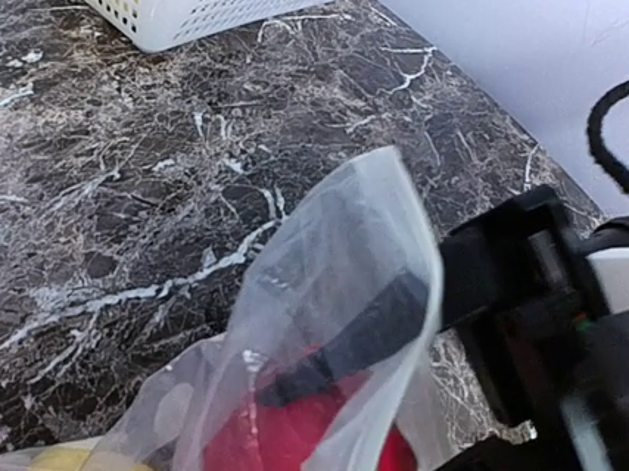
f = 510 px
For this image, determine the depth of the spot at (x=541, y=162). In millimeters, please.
~537 millimeters.
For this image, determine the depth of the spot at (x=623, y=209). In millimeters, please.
~602 millimeters.
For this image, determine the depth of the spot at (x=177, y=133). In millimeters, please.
~311 millimeters.
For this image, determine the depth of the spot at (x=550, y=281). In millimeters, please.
~128 millimeters.
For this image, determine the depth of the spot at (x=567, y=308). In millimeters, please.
~122 millimeters.
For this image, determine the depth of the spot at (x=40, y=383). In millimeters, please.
~190 millimeters.
